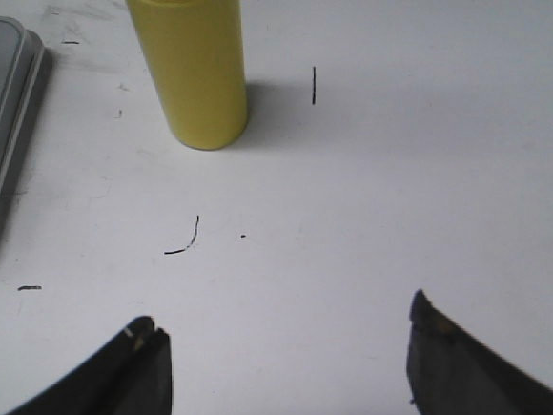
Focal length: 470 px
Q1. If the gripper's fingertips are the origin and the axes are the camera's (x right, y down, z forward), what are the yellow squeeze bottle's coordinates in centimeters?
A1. (-5.1, -13.1, 14.4)

